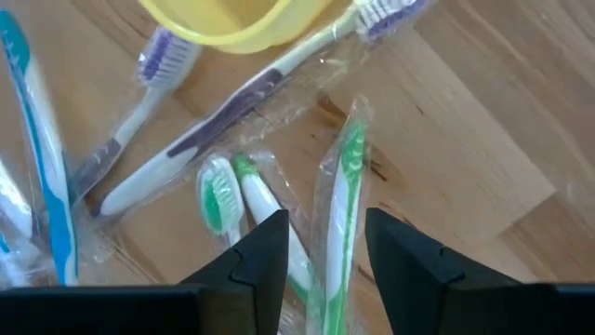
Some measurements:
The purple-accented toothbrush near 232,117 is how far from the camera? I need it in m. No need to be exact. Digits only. 0.13
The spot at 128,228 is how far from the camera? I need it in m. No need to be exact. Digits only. 0.15
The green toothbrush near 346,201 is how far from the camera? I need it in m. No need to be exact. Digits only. 0.13
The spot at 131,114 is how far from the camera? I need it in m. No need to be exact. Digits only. 0.14
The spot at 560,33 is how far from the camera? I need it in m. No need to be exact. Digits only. 0.12
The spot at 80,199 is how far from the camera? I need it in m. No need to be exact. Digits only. 0.14
